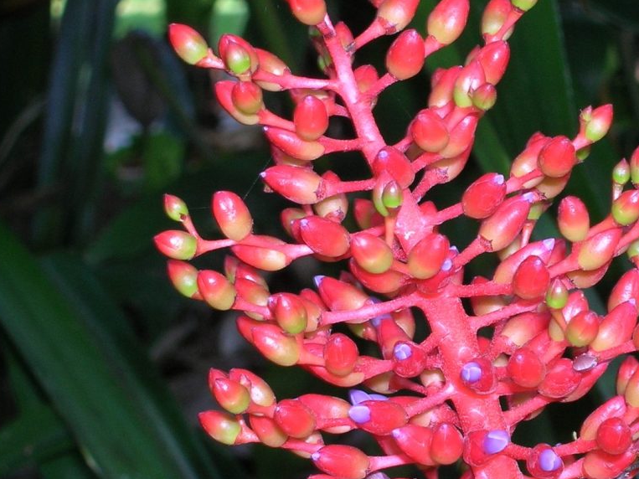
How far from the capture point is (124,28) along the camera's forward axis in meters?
2.88

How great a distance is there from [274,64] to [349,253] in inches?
3.1

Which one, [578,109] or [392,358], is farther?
[578,109]

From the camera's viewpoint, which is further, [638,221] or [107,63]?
[107,63]

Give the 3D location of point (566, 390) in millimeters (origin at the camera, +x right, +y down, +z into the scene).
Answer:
(91, 55, 419)

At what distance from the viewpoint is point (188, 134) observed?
189 centimetres

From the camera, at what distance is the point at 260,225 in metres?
1.39

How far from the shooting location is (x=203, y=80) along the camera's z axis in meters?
2.28

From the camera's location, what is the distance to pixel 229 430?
1.42 feet

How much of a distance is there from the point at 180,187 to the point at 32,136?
637 millimetres

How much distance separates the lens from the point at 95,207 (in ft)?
6.50

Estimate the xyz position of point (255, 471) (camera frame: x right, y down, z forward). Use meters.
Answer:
(-0.08, 0.30, 1.50)

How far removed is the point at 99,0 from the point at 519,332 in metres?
1.53

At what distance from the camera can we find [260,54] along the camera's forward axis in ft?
1.44

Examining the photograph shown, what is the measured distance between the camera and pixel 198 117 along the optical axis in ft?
7.74

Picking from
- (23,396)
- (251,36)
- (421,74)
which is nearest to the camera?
(421,74)

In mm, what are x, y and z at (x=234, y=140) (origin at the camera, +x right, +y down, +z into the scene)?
(-148, -173, 2065)

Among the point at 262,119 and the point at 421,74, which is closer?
the point at 262,119

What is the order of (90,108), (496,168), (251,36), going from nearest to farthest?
(496,168)
(251,36)
(90,108)

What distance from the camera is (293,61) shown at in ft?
3.49

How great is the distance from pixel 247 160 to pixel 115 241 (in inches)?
7.4

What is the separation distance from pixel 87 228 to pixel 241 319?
1.39 m

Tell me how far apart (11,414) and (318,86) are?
1.37 meters
